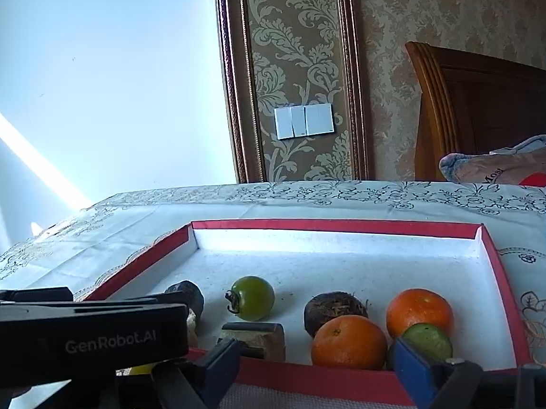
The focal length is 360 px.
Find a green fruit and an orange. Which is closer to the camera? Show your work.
Green fruit: pixel (251, 297), depth ≈ 25.7 cm
Orange: pixel (349, 342), depth ≈ 18.8 cm
Comparison: 18.8 < 25.7
Closer to the camera: orange
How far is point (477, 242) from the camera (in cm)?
30.7
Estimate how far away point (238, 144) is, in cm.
89.8
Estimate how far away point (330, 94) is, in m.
0.963
